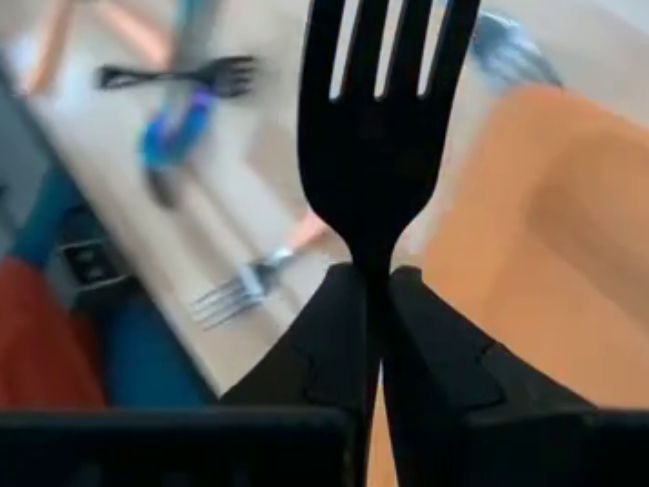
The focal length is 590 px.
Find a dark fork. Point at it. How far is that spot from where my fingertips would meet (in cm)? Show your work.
Where the fingertips would meet: pixel (369, 291), depth: about 10.9 cm
Dark fork: pixel (369, 135), depth: about 10.1 cm
Forward = object depth - fingertip depth = 10.1 - 10.9 = -0.8 cm
Right of the fingertips: about -0.1 cm
Down from the fingertips: about -2.8 cm
Straight-line distance = sqrt(forward^2 + right^2 + down^2) = sqrt((-0.8)^2 + (-0.1)^2 + (-2.8)^2) = 2.9 cm
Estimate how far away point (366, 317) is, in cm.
8.2
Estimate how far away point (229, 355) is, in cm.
40.0
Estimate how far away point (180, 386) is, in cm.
43.6
